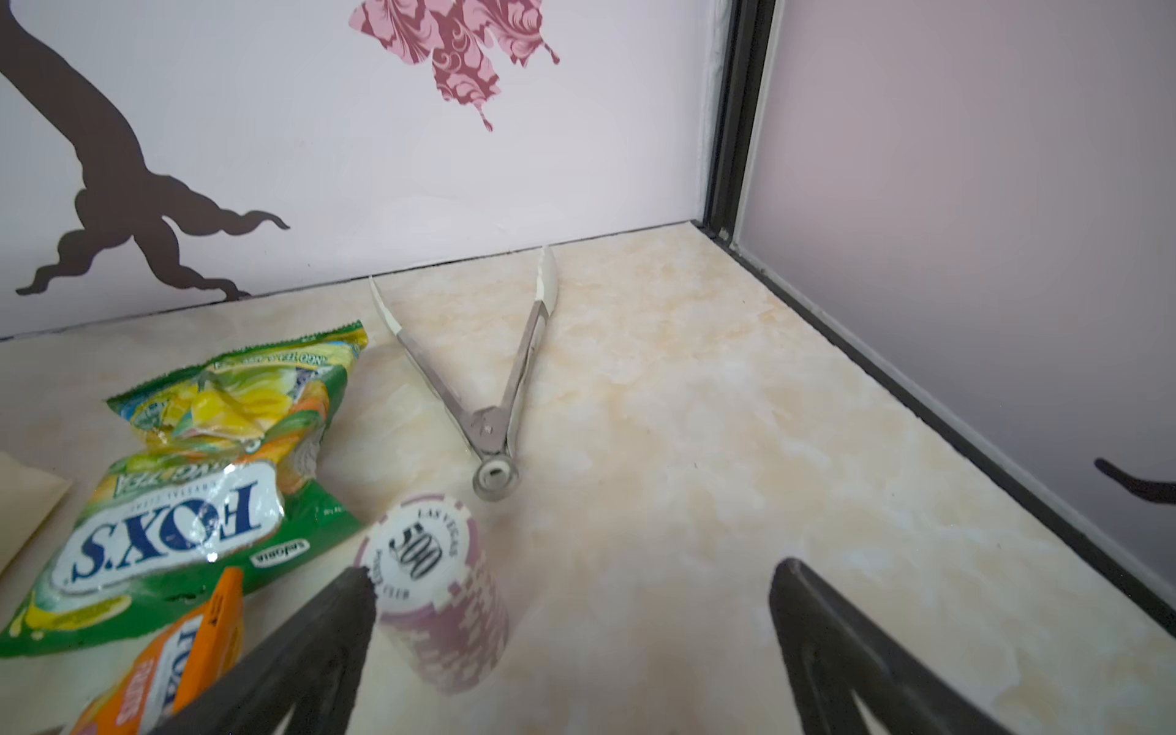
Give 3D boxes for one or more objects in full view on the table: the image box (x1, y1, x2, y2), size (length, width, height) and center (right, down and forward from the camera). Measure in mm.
1. metal tongs: [369, 246, 558, 501]; [110, 104, 17]; [-64, 33, 257] mm

